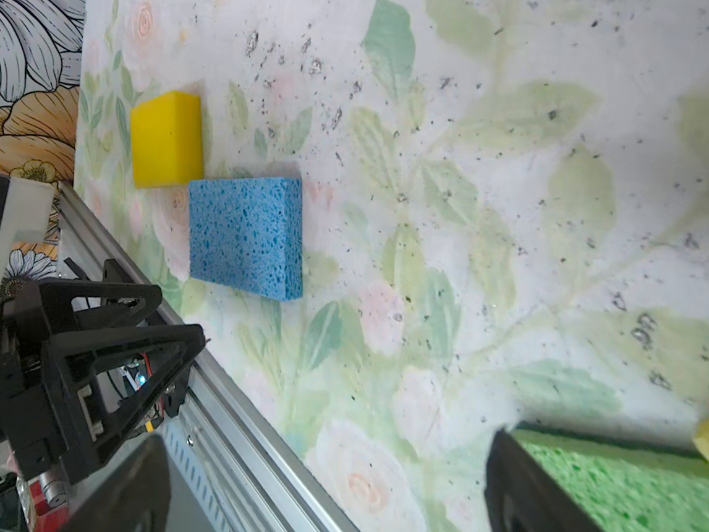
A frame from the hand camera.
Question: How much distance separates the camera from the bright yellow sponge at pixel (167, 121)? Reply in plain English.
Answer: 34.2 centimetres from the camera.

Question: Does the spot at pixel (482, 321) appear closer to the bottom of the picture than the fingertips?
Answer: No.

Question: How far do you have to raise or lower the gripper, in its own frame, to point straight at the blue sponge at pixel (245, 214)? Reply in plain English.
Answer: Move 4.2 centimetres down.

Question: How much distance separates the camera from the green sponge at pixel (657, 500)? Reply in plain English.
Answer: 13.9 centimetres from the camera.

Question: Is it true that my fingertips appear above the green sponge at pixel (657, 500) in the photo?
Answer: Yes.

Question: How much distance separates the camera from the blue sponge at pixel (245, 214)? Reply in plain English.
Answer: 29.3 centimetres from the camera.

